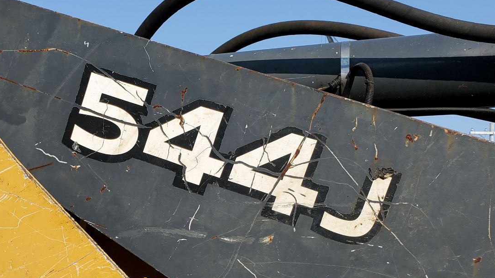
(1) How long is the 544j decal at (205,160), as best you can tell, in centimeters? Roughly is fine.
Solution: ~58 centimeters
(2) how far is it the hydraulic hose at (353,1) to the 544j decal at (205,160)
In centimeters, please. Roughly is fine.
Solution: ~49 centimeters
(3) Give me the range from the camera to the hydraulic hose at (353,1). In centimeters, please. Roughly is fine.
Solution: ~177 centimeters
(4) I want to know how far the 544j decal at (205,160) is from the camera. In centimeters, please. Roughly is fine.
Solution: ~157 centimeters
